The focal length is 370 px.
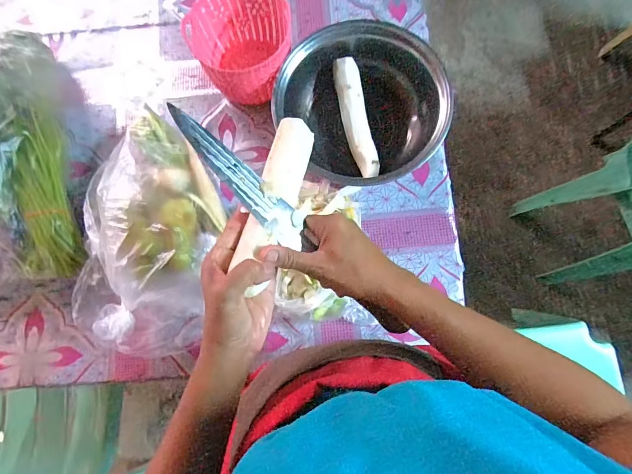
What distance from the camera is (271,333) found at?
1.983 feet

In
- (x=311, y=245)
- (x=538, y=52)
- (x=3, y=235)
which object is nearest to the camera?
(x=311, y=245)

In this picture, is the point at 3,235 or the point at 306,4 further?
the point at 306,4

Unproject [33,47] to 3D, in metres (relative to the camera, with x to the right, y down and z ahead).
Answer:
(-0.505, -0.338, 0.656)

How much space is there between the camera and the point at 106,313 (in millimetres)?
558

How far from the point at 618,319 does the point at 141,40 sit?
60.32 inches

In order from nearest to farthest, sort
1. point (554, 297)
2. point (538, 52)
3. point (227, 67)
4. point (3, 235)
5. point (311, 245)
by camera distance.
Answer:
point (311, 245)
point (3, 235)
point (227, 67)
point (554, 297)
point (538, 52)

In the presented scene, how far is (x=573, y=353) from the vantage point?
2.825ft

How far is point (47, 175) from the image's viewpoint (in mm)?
592

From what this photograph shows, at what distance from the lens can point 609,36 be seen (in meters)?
1.313

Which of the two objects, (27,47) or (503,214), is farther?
(503,214)

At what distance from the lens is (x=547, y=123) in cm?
136.3

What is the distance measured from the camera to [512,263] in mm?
1262

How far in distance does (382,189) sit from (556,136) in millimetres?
1062

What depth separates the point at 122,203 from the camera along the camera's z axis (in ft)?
1.833

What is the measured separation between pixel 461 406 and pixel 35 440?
1020 mm

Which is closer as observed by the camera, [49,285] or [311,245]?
[311,245]

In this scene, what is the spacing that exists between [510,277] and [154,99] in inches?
46.91

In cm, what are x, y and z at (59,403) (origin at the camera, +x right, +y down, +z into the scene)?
(-58.1, 37.6, 83.0)

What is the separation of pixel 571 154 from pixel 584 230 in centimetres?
29.8

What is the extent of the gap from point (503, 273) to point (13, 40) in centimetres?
141.0

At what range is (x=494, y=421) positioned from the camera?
21.0 centimetres

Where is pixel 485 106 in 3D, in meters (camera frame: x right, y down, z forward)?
(0.664, -0.510, 1.437)
